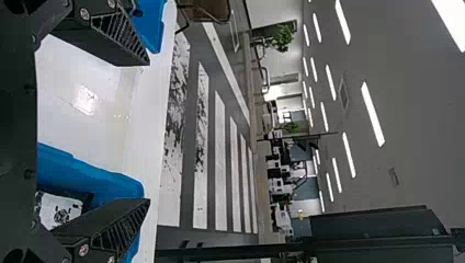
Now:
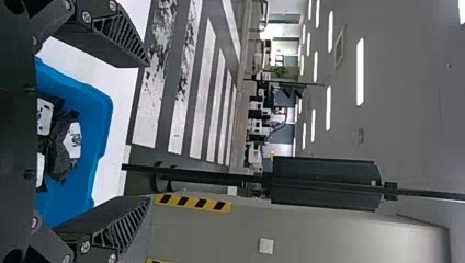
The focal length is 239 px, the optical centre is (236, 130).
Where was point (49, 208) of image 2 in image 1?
out of view
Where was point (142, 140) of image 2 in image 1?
[166, 220]
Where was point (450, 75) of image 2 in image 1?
out of view
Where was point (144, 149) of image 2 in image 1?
[169, 229]
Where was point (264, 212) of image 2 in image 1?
out of view
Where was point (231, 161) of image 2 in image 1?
[259, 228]
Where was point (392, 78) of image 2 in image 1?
[407, 113]
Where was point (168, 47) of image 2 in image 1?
[182, 123]
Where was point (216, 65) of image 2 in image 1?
[229, 131]
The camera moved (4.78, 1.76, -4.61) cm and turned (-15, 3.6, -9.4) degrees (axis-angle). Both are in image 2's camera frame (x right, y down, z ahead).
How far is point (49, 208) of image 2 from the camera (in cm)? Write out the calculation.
Same point in image 1: out of view, so can't triangulate
Estimated depth ≈ 43.1 cm
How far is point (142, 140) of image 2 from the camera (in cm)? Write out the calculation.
Same point in image 1: (166, 220)
Lens distortion: small
With the camera's turn undone = (166, 220) rotated by (15, -3.6, 9.4) degrees = (145, 142)
Shift in x = 145 − 142 = 3 px, too small to triangulate
Estimated depth ≈ 214.8 cm
